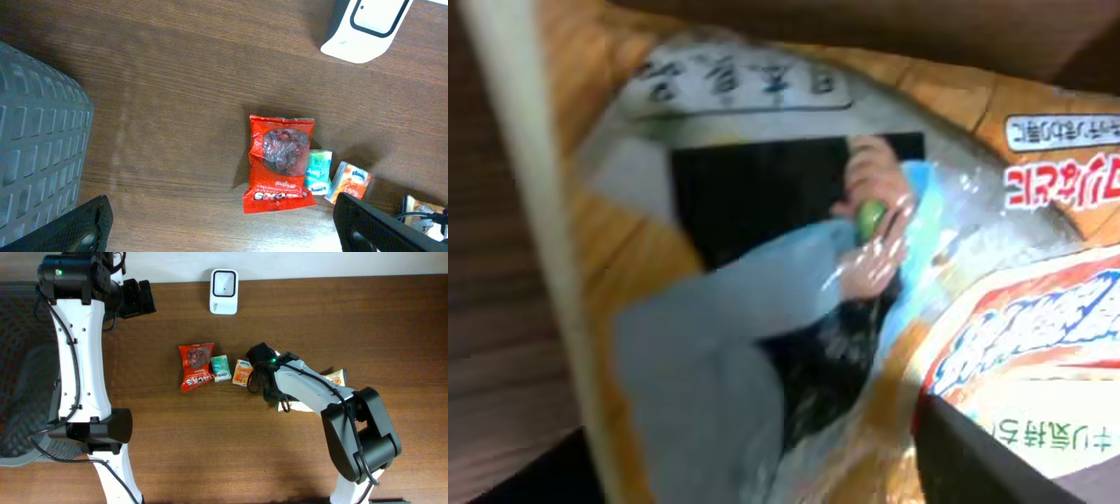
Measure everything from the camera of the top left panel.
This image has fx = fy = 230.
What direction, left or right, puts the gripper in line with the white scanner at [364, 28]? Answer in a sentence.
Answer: Relative to my fingers, the white scanner at [364, 28] is on my right.
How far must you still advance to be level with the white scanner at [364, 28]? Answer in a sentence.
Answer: The gripper's remaining advance to be level with the white scanner at [364, 28] is 11.7 in.
